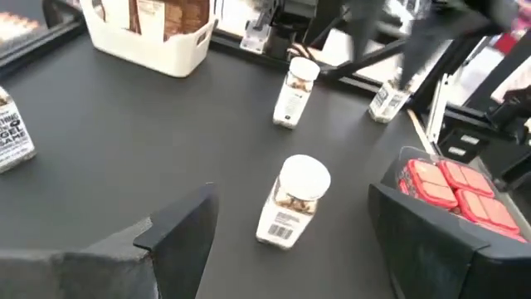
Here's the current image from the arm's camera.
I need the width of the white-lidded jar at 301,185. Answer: 45 millimeters
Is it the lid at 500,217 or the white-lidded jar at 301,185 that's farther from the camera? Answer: the lid
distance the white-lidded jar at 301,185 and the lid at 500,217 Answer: 257 millimeters
